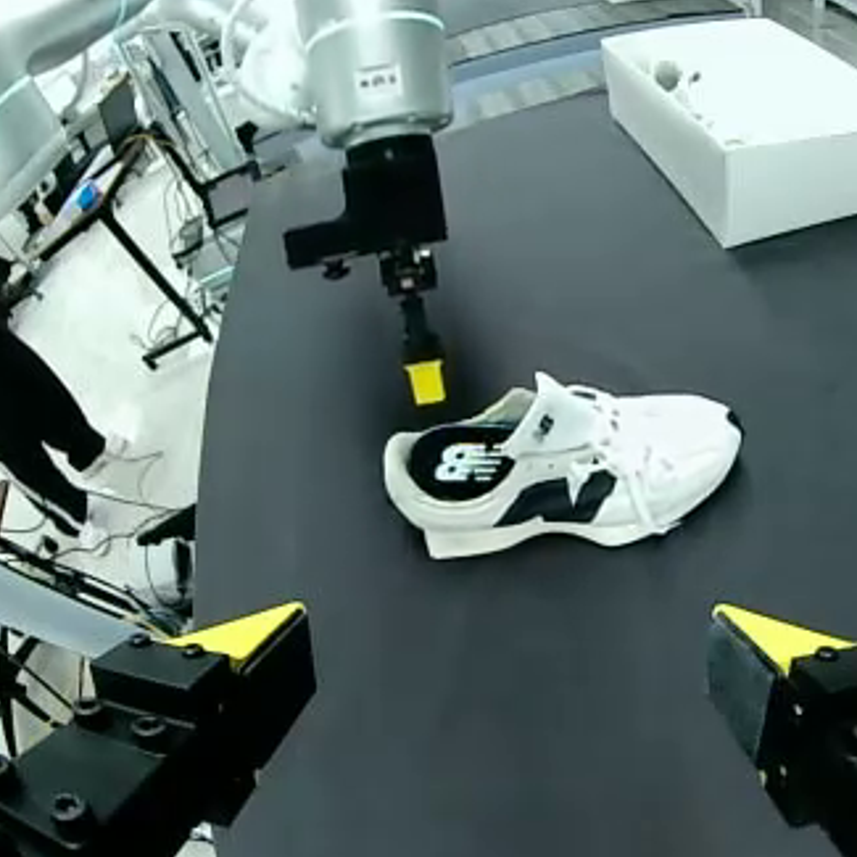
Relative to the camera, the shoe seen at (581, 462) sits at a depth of 16 in.
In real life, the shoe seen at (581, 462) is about 11 in long.
